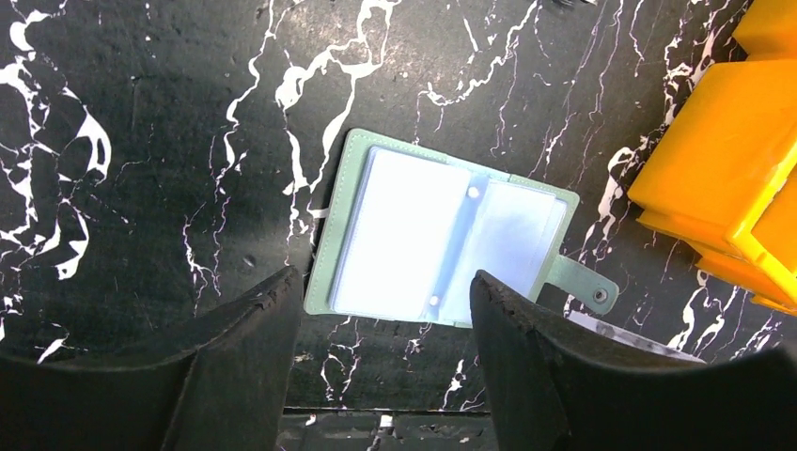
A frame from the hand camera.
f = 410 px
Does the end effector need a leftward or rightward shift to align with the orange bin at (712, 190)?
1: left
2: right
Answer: 2: right
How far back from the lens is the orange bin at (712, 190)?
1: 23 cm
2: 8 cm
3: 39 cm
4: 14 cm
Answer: 1: 23 cm
